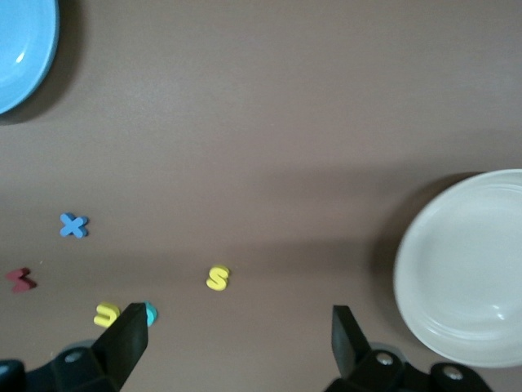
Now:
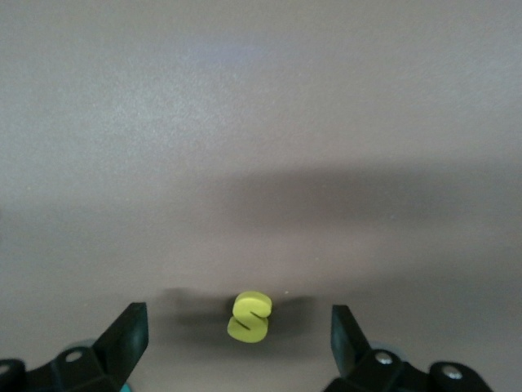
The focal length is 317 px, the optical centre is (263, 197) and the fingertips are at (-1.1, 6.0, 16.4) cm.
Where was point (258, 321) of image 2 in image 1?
[222, 279]
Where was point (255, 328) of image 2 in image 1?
[220, 283]
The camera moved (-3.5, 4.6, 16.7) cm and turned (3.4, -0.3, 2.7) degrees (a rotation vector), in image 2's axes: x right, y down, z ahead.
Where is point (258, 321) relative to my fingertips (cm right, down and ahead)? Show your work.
In image 1: (222, 279)
Lens distortion: small
With the camera's turn undone = (222, 279) rotated by (-3.4, 0.3, -2.7) degrees = (227, 301)
Shift in x = 227 - 258 = -31 px
Pixels from centre = 227 - 263 = -36 px
Depth = (focal length * move right - pixels from centre * move ahead) / shift = (317 * (-3.5) - (-36) * 16.7) / (-31) = (-1109.5 - (-601.2)) / (-31) = -508.3 / (-31) = 16.4 cm
Right of the camera = (x - centre x) * depth / focal length = (258 - 263) * 16.4 / 317 = -0.3 cm
Down from the camera = (y - centre y) * depth / focal length = (321 - 197) * 16.4 / 317 = 6.4 cm
Offset = (right, down, depth) - fingertips = (-0.3, 6.4, 16.4) - (-1.1, 6.0, 16.4) = (0.8, 0.4, 0.0) cm
Between the fingers? yes
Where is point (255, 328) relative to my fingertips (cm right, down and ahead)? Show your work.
In image 1: (220, 283)
Lens distortion: small, but the parallax is too slight for a reliable depth
Estimated depth: about 15.7 cm
Right of the camera = (x - centre x) * depth / focal length = (255 - 263) * 15.7 / 317 = -0.4 cm
Down from the camera = (y - centre y) * depth / focal length = (328 - 197) * 15.7 / 317 = 6.5 cm
Offset = (right, down, depth) - fingertips = (-0.4, 6.5, 15.7) - (-1.1, 6.0, 16.4) = (0.7, 0.5, -0.7) cm
Between the fingers? yes
